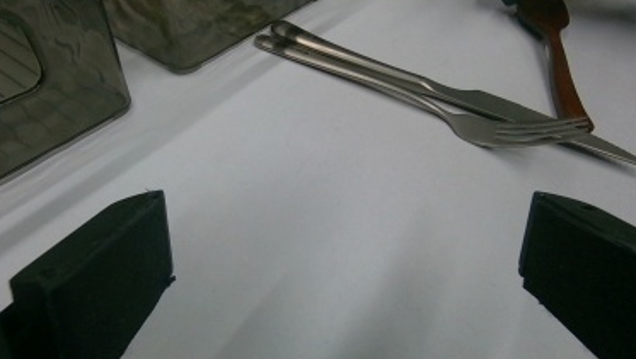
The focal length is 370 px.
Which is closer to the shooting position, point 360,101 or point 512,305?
point 512,305

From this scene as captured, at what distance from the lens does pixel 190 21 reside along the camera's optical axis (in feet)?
0.64

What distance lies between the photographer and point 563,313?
0.255 ft

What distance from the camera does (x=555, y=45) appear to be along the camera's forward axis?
275 mm

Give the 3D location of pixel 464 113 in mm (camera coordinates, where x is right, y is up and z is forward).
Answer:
(86, 39, 218)

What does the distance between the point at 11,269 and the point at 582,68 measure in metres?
0.35

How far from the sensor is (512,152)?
0.665 ft

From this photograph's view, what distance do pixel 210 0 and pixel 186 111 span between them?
62 millimetres

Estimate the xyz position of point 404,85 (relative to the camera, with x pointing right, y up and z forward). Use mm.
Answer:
(53, 57, 225)

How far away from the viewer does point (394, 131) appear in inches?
7.94

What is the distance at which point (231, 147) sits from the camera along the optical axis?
18.0 centimetres

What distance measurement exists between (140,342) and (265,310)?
0.137 feet

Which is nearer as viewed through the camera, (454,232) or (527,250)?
(527,250)

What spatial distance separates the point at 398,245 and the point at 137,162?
4.81 inches

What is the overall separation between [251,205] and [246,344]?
58 millimetres

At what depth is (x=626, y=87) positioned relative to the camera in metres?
0.26

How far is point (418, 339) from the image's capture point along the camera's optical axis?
132 mm

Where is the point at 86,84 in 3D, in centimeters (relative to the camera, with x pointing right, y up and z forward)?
(-10.2, 4.2, 16.0)

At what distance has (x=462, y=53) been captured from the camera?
264 mm

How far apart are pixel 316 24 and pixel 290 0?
0.02 m

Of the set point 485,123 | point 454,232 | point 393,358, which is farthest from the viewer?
point 485,123

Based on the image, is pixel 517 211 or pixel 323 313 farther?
pixel 517 211

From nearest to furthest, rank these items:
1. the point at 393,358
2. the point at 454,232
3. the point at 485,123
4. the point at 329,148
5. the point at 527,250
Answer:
1. the point at 527,250
2. the point at 393,358
3. the point at 454,232
4. the point at 329,148
5. the point at 485,123
